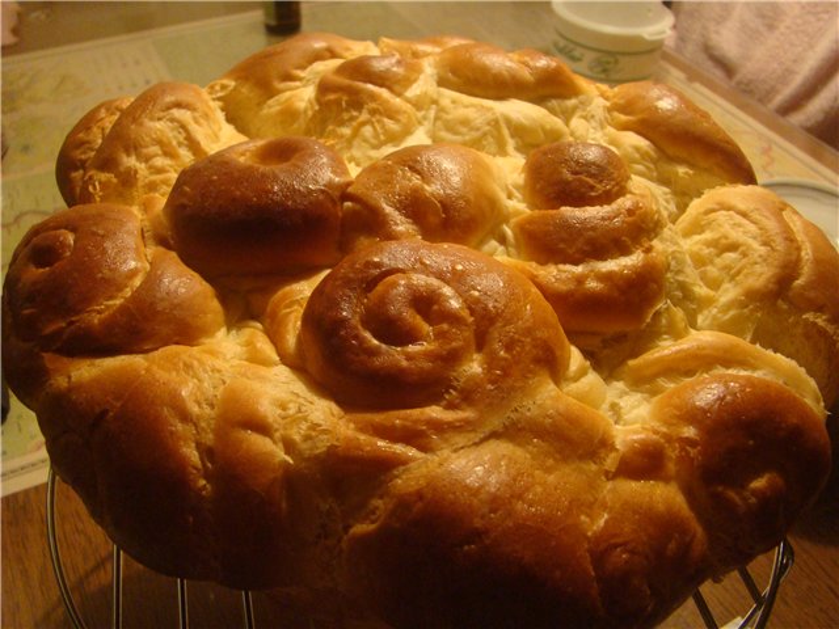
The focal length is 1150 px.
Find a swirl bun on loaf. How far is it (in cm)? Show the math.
Location: (590, 239)
Edges: (555, 143), (624, 330)
Size in the image = √((624 - 555)² + (330 - 143)²) = 199 px
Actual size ≈ 7.5 cm
Depth = focal length · actual size / size in the image = 1150 · 7.5 / 199 = 43.3 cm
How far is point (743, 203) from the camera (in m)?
0.468
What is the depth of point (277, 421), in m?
0.397
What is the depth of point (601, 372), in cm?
43.1
